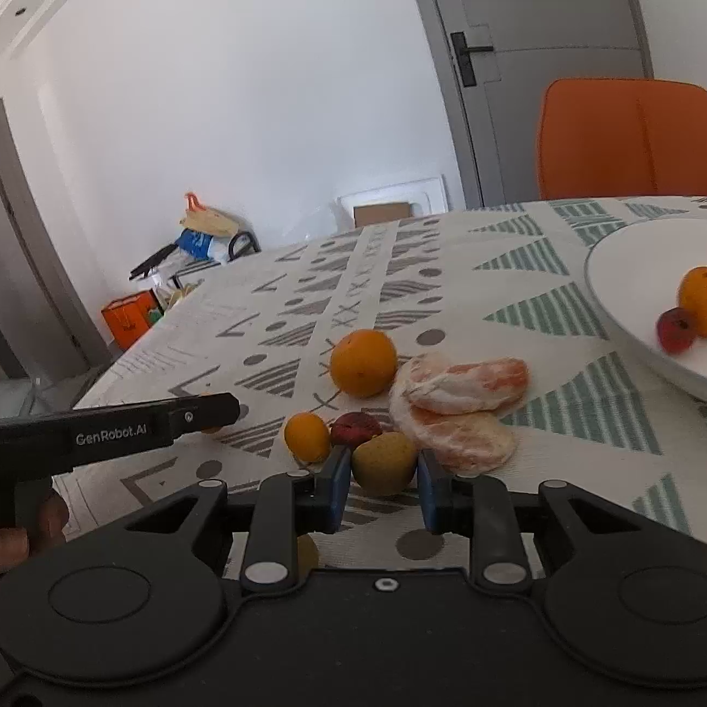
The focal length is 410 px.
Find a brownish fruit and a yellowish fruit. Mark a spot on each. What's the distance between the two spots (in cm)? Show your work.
Brownish fruit: pixel (352, 428), depth ≈ 18.7 cm
Yellowish fruit: pixel (382, 462), depth ≈ 13.2 cm
Gap in the image plane ≈ 1.5 cm
Depth gap = 18.7 - 13.2 = 5.5 cm
Straight-line distance = sqrt(gap in the image plane^2 + depth gap^2) = sqrt(1.5^2 + 5.5^2) = 5.7 cm
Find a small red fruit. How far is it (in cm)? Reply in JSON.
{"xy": [675, 327], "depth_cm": 17.0}
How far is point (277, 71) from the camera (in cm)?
133.3
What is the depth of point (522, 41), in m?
1.109
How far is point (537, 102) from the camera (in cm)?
124.7
